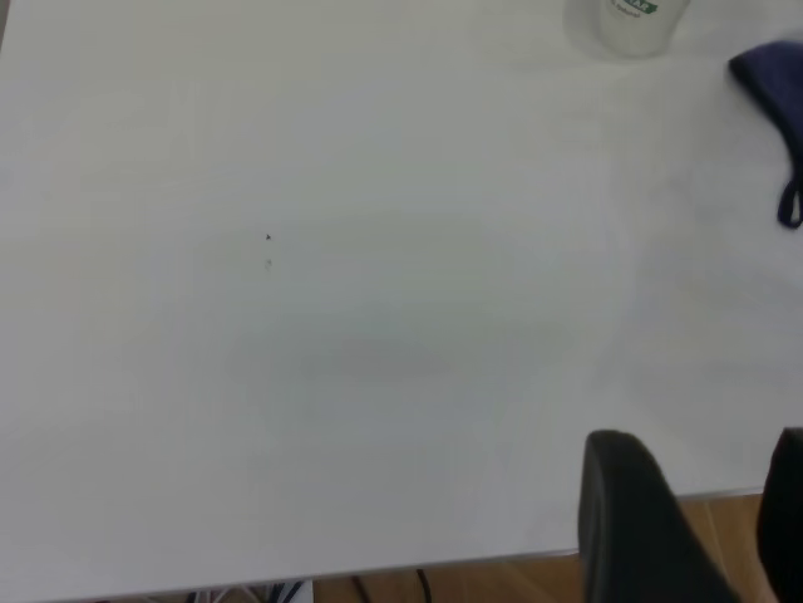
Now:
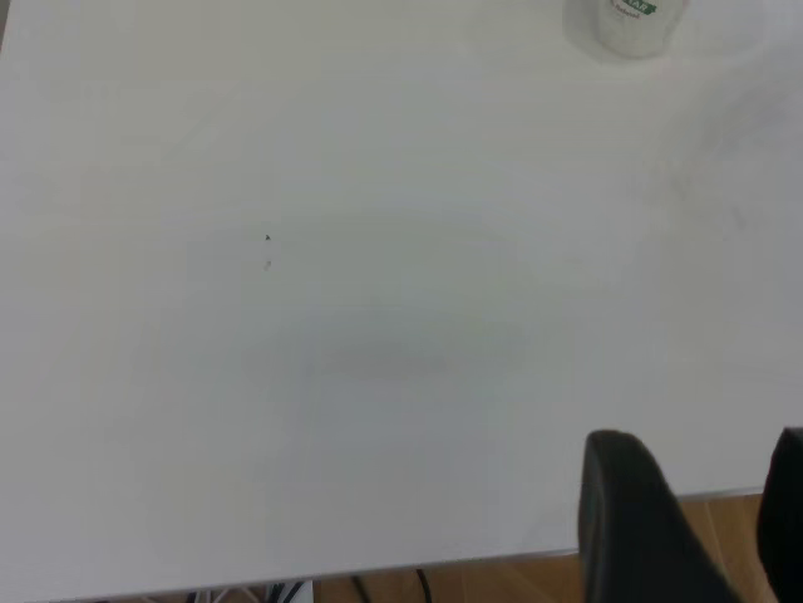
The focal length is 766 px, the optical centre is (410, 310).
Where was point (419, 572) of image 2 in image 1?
[420, 572]
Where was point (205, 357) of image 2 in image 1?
[204, 357]
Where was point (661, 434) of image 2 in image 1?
[662, 434]
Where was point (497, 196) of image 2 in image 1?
[497, 196]
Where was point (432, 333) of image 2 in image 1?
[432, 333]
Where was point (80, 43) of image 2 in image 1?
[80, 41]
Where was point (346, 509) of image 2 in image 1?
[346, 509]
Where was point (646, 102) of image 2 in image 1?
[647, 101]
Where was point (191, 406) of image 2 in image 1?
[190, 406]
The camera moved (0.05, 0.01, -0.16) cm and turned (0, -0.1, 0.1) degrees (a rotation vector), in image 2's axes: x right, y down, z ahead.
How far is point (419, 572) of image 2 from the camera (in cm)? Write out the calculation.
Same point in image 1: (420, 572)
Lens distortion: small
With the camera's turn undone = (420, 572) rotated by (0, 0.1, -0.1) degrees = (422, 572)
Shift in x = 422 - 419 = 3 px, too small to triangulate
Estimated depth ≈ 46.4 cm
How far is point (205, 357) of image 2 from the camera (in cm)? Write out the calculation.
Same point in image 1: (204, 357)
Lens distortion: small
With the camera's turn undone = (204, 357) rotated by (0, 0.1, -0.1) degrees = (206, 357)
Shift in x = 206 - 205 = 1 px, too small to triangulate
Estimated depth ≈ 51.7 cm
